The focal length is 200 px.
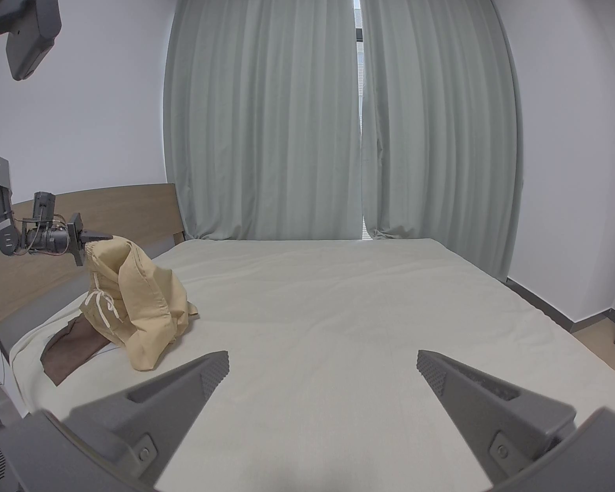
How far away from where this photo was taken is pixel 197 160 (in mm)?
1395

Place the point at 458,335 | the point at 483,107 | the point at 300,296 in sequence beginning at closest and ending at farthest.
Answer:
the point at 458,335, the point at 300,296, the point at 483,107

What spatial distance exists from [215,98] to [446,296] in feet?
6.02

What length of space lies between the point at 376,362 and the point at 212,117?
1.74 m

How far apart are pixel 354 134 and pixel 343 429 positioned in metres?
1.46

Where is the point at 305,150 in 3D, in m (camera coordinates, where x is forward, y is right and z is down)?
(1.319, -0.022, -0.654)

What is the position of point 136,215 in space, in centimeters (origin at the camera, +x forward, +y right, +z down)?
(108.7, -110.3, -19.7)

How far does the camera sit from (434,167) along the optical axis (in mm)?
1242

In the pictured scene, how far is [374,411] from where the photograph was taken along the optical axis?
0.28 meters

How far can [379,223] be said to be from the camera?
1.44 meters

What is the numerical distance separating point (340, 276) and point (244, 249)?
0.71 m

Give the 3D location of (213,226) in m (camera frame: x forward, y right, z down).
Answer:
(1.538, -0.742, -0.152)

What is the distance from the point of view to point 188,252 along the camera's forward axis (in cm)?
125.2

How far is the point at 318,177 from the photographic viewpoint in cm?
135.8

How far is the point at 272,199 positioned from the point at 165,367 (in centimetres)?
124.5

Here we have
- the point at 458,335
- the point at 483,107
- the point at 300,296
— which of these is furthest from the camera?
the point at 483,107

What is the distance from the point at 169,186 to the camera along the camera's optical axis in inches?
54.65

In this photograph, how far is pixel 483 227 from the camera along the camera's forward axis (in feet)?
4.07

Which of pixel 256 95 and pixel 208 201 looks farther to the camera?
pixel 208 201

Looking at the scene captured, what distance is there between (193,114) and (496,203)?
2.42 m

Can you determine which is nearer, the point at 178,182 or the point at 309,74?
the point at 309,74

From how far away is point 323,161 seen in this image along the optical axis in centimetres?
132.2

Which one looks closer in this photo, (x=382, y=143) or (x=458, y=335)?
(x=458, y=335)
